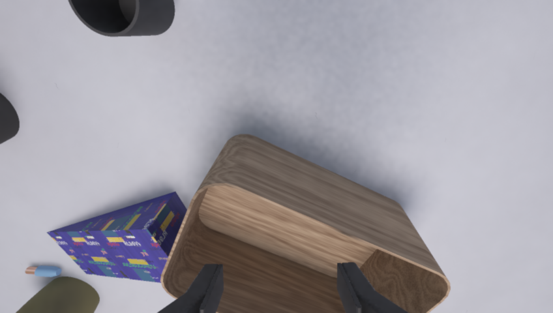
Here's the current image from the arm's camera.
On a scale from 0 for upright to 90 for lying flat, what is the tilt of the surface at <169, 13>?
1 degree
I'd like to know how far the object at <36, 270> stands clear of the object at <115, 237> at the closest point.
0.02 m
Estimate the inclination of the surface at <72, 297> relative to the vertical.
5 degrees
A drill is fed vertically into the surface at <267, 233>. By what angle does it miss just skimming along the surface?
90 degrees
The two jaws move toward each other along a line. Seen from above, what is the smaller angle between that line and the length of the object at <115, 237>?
20 degrees
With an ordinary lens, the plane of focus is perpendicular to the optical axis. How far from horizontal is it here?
26 degrees
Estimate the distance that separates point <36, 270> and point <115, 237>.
0.16 m
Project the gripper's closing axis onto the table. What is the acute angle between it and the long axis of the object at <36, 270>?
2 degrees
